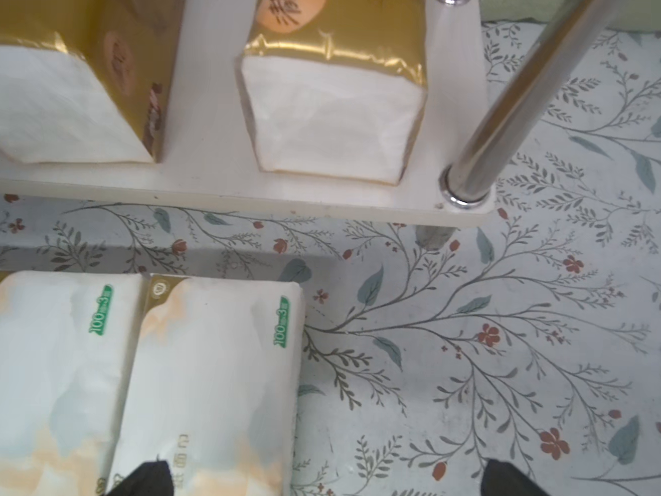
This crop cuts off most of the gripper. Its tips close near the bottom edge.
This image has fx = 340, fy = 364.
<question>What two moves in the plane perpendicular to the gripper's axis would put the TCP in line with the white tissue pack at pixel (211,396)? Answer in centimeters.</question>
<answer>left 6.0 cm and down 3.5 cm</answer>
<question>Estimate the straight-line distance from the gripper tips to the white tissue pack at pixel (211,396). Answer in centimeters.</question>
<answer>approx. 9.9 cm</answer>
